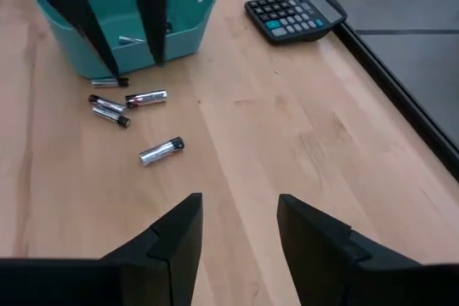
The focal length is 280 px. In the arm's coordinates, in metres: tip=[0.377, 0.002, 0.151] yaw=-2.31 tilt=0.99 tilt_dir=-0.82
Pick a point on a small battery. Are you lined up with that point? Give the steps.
Small battery: pixel (173, 145)
Going straight down, the gripper lands at: (206, 283)
Error right in the picture ≈ -0.041 m
Error up in the picture ≈ 0.134 m
Picture right, in the arm's axes = (cos(yaw), sin(yaw)) = (cos(-2.31), sin(-2.31)) = (-0.674, -0.739)
Picture up, in the arm's axes = (-sin(yaw), cos(yaw)) = (0.739, -0.674)
Move = error right × picture right + error up × picture up = -0.041 × (-0.674, -0.739) + 0.134 × (0.739, -0.674) = (0.127, -0.060) m
Goal = tip + move = (0.377, 0.002) + (0.127, -0.060) = (0.504, -0.058) m
Length of the move = √(0.127² + (-0.060)²) = 0.140 m
Lined up (within 0.02 m)? 0.140 ≥ 0.02, so no
